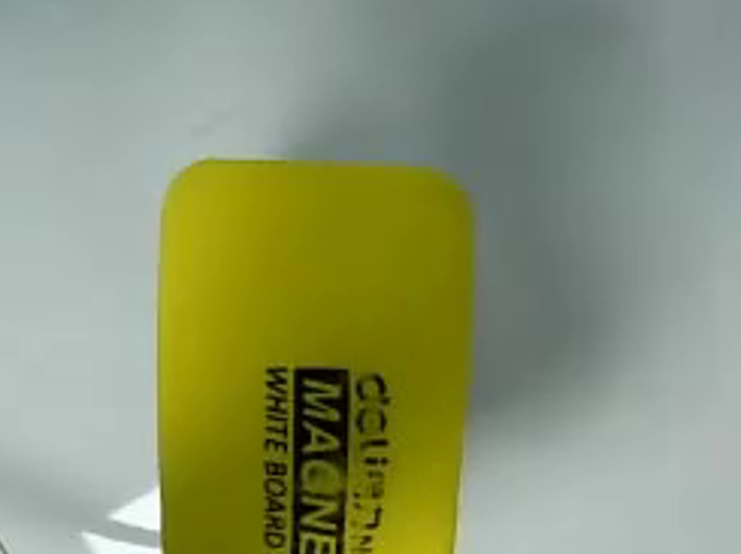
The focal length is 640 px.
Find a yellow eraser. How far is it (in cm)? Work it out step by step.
Location: (319, 289)
Edge pixels: (161, 466), (458, 466)
Size in pixels = 458 − 161 = 297 px
Physical size ≈ 4.5 cm
Distance from the camera = focal length × physical size ÷ size in pixels = 640 × 4.5 ÷ 297 = 9.7 cm
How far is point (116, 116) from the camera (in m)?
0.179
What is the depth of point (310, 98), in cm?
17.8
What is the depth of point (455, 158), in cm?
17.7
